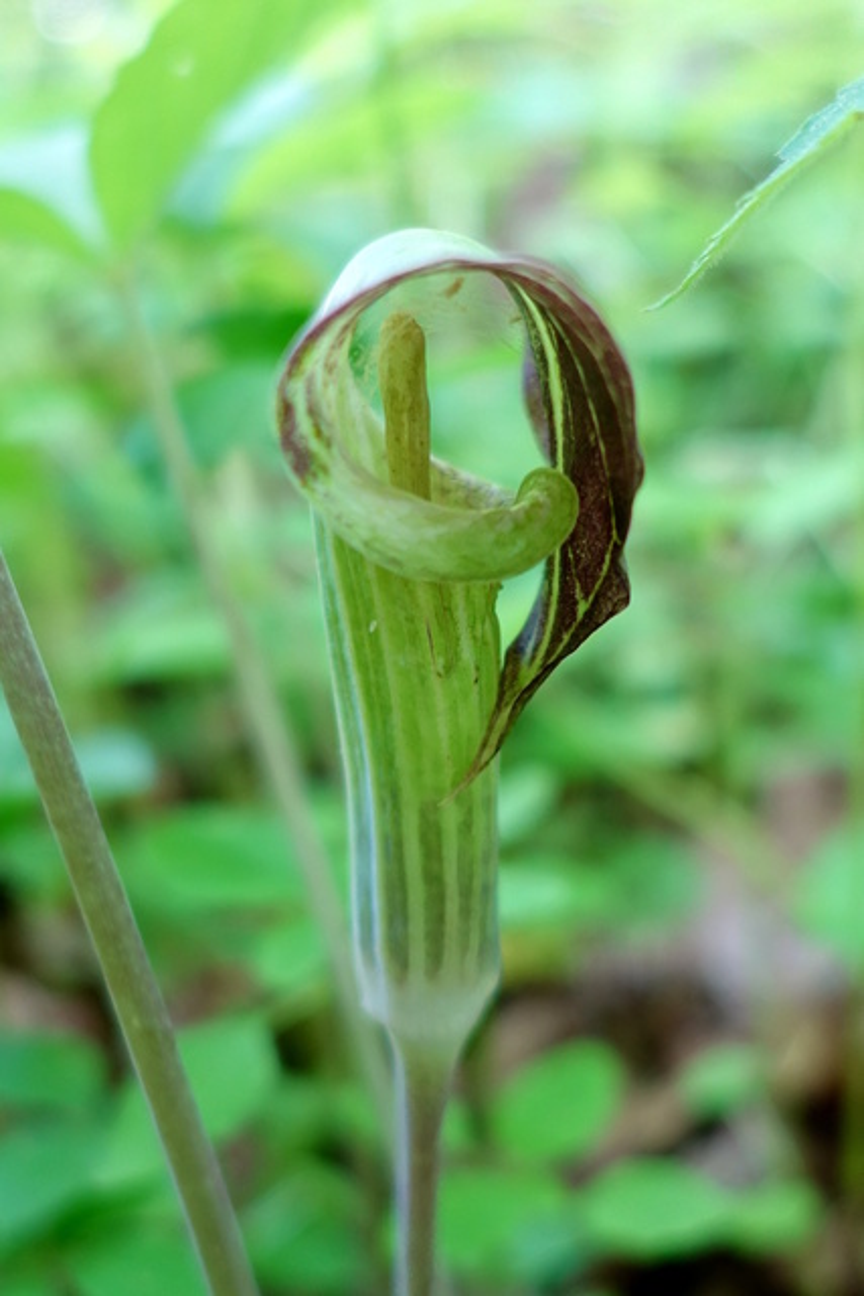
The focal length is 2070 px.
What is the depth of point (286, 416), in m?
0.20
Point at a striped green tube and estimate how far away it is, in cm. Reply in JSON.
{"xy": [415, 788], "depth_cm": 21.9}
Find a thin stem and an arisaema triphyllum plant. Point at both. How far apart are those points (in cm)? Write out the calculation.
Thin stem: at (260, 699), depth ~ 32.6 cm
Arisaema triphyllum plant: at (448, 626), depth ~ 21.5 cm
Difference in the image plane ~ 3.1 cm
Depth difference = 32.6 - 21.5 = 11.1 cm
Straight-line distance = sqrt(difference in the image plane**2 + depth difference**2) = sqrt(3.1**2 + 11.1**2) = 11.5 cm
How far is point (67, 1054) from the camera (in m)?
0.34
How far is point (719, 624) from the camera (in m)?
0.49
